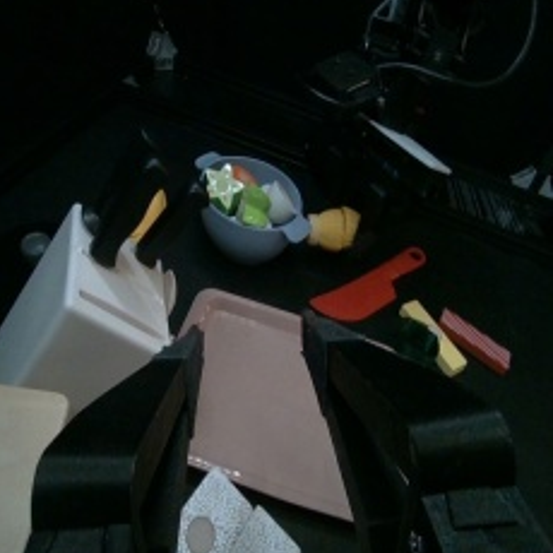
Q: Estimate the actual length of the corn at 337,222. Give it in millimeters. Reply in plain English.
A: The estimate for the length of the corn at 337,222 is 55 millimetres.
